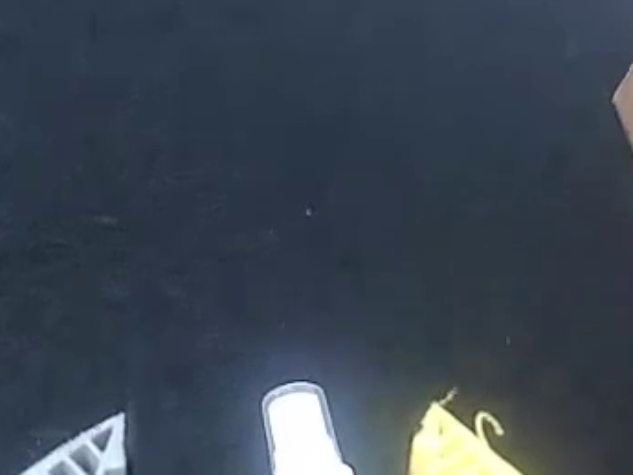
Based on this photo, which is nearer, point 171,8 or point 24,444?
point 24,444

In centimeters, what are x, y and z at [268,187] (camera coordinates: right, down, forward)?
(-1.7, -1.7, 29.1)

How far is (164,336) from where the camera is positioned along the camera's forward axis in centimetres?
24.3

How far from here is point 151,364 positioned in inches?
9.31

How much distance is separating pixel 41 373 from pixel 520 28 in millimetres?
258

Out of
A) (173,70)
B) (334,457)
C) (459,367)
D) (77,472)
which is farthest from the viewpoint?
(173,70)

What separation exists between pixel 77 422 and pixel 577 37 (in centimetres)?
27.6

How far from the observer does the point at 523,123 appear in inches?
13.33

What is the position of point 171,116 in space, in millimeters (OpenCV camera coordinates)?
(-53, -44, 304)

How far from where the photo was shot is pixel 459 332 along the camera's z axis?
0.266 metres

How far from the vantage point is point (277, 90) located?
0.325 metres

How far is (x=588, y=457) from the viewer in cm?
24.6

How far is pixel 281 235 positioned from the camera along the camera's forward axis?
0.278 meters

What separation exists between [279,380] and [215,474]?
0.035m

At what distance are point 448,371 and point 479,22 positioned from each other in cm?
18.3

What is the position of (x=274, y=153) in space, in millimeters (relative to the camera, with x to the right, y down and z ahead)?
(-15, -30, 302)

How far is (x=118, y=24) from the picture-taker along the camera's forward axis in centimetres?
33.2

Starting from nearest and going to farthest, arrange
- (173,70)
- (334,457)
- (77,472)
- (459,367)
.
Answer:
1. (77,472)
2. (334,457)
3. (459,367)
4. (173,70)

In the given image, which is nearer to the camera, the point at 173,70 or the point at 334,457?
the point at 334,457

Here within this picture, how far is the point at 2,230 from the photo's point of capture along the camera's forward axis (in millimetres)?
256

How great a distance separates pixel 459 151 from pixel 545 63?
73 millimetres

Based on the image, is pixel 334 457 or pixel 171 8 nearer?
pixel 334 457

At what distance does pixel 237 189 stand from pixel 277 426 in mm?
100
